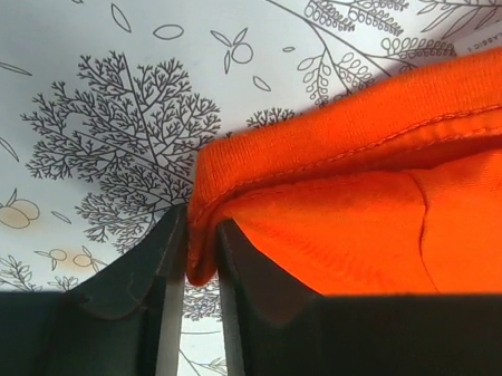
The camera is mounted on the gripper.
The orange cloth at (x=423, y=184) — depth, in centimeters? about 12.9 cm
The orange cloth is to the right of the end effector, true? yes
